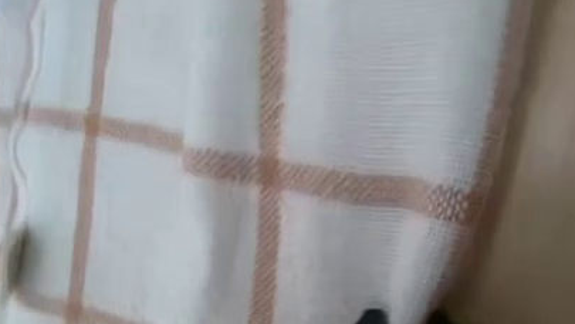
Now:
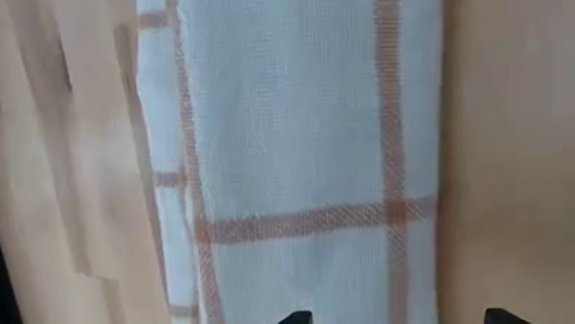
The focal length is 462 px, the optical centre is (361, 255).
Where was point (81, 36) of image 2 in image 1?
out of view
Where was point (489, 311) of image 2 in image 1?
on the gripper
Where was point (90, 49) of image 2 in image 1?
out of view
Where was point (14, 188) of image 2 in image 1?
out of view
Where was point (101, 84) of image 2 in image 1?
out of view
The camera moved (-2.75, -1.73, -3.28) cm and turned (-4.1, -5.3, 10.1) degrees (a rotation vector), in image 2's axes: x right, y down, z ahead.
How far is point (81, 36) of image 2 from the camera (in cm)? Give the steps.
Match in image 1: out of view, so can't triangulate
Depth by eye ≈ 23.0 cm
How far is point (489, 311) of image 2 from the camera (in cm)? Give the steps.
Match in image 1: it moves with the camera, so can't triangulate
Depth by eye ≈ 10.6 cm
